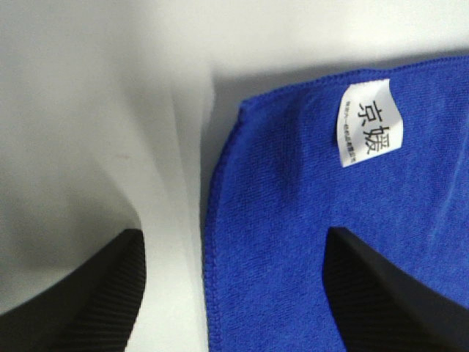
- In the wrist cam, what up/down offset separates the end effector's pointing axis from the royal-blue fuzzy cloth towel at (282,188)?
- up: 10 mm
- The royal-blue fuzzy cloth towel, relative to the gripper: left side or right side?
1) right 2) left
- 1) right
- What is the projected distance from the fingertips to the royal-blue fuzzy cloth towel along the approach direction?
- 29 mm
